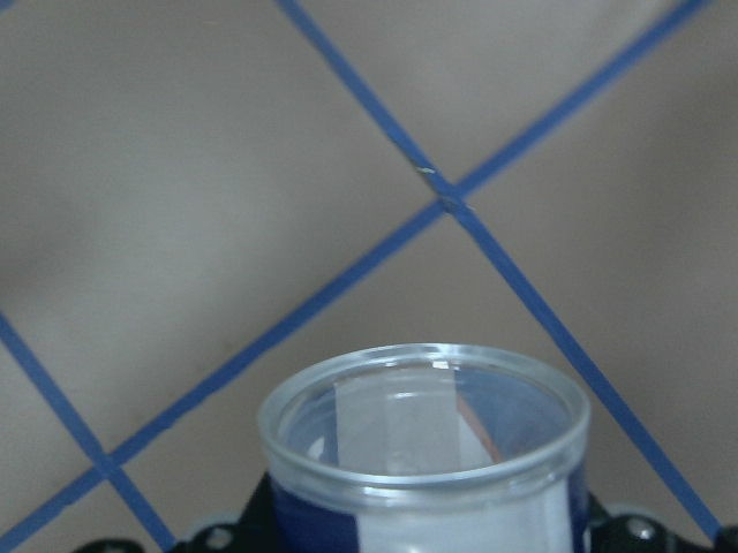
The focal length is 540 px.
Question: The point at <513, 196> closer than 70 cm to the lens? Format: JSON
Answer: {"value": true}

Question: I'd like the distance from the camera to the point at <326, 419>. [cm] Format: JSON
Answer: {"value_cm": 17.5}

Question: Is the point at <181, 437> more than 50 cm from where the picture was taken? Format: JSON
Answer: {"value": false}

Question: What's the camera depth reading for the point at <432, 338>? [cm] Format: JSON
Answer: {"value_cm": 29.4}

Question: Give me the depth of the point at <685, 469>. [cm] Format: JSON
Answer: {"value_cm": 29.3}

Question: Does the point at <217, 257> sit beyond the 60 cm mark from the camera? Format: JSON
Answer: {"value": false}

